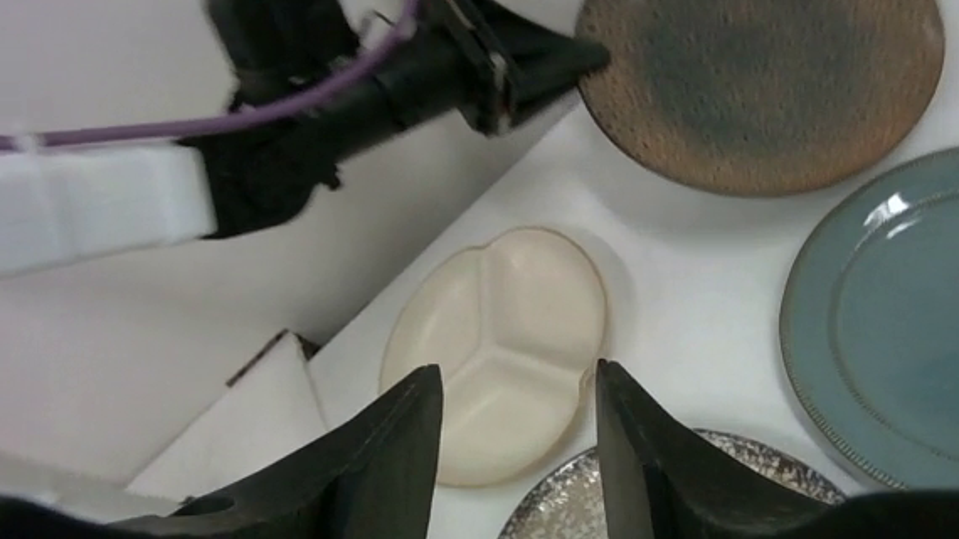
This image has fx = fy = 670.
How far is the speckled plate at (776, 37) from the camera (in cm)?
41.5
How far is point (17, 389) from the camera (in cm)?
61.8
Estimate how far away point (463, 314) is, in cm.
54.5
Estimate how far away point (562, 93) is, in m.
0.451
